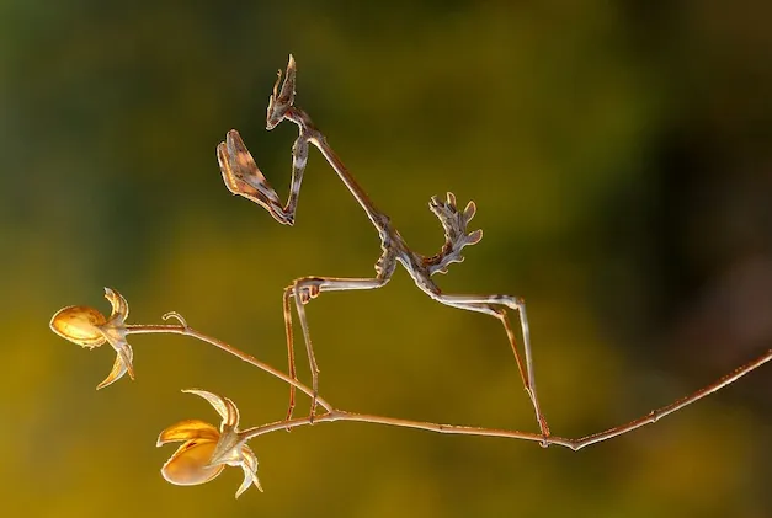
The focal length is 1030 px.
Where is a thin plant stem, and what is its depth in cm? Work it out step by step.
Location: (229, 351)
Edge pixels: (126, 326), (330, 405)
Size in pixels = sqrt((330 - 126)^2 + (405 - 326)^2) = 219 px
Real size ≈ 3.2 cm
Distance from the camera = focal length * real size / size in pixels = 1030 * 3.2 / 219 = 15.1 cm
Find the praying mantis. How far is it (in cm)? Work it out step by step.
Location: (390, 239)
Edge pixels: (232, 132), (549, 434)
Size in pixels = sqrt((549 - 232)^2 + (434 - 132)^2) = 438 px
Real size ≈ 6.3 cm
Distance from the camera = focal length * real size / size in pixels = 1030 * 6.3 / 438 = 14.8 cm
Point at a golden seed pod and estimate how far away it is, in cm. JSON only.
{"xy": [79, 325], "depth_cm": 14.5}
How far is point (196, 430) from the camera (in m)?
0.144
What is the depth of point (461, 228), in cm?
15.3
